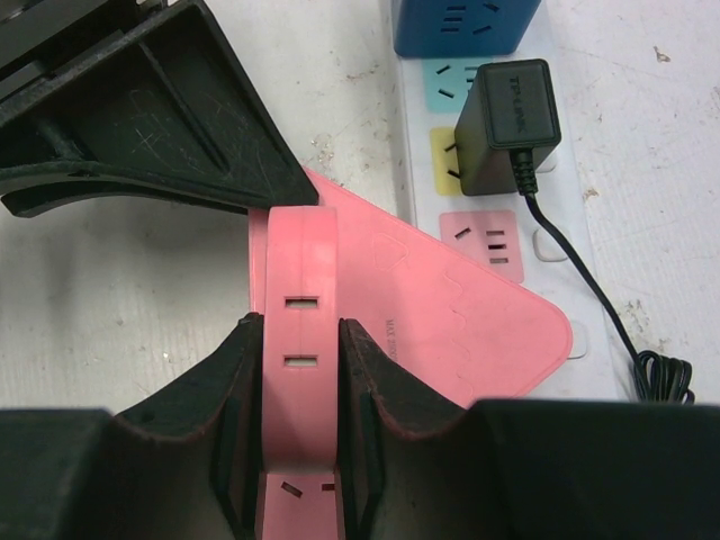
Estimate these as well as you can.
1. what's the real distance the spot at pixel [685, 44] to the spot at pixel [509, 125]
18.0 centimetres.
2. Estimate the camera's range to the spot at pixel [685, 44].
28.6 centimetres.
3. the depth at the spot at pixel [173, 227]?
24.3 centimetres.
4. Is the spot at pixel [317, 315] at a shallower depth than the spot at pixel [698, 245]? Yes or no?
Yes.
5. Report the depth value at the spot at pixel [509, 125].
18.0 centimetres.
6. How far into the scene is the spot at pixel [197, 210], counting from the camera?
24.6 centimetres.
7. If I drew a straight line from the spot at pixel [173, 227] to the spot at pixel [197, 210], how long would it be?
1.5 centimetres.
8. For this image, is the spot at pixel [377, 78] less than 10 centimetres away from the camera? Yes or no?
No.
